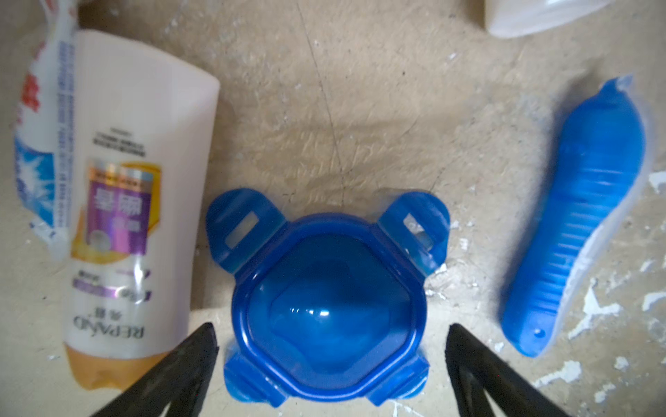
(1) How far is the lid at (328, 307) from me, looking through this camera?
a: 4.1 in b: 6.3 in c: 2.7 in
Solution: a: 4.1 in
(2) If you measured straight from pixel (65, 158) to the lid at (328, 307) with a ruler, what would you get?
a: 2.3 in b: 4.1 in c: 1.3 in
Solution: b: 4.1 in
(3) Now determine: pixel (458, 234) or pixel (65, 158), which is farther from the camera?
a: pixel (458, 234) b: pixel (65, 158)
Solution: a: pixel (458, 234)
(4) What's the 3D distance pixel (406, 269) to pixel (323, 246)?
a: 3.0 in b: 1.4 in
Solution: b: 1.4 in
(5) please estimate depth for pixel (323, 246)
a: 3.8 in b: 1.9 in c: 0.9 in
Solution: a: 3.8 in
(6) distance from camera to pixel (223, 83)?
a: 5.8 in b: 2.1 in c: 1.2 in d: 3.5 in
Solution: d: 3.5 in
